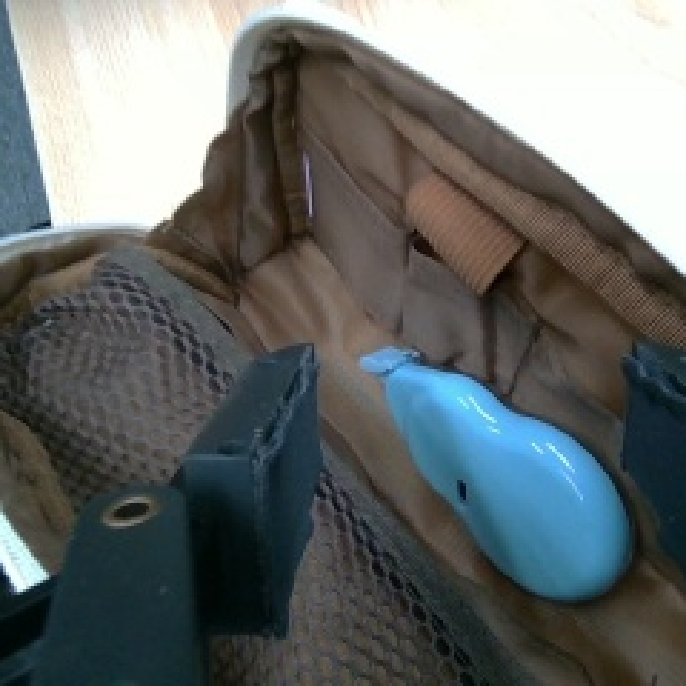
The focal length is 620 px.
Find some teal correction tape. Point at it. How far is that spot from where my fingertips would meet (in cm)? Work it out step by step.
Where the fingertips would meet: pixel (468, 378), depth ≈ 11.2 cm
Teal correction tape: pixel (527, 490), depth ≈ 15.1 cm
Forward = object depth - fingertip depth = 15.1 - 11.2 = 3.9 cm
Right of the fingertips ≈ 1.7 cm
Down from the fingertips ≈ 2.9 cm
Total distance = √(forward² + right² + down²) = √(3.9² + 1.7² + 2.9²) = 5.1 cm
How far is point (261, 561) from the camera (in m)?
0.070
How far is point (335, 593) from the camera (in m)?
0.132
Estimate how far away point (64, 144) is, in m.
0.242
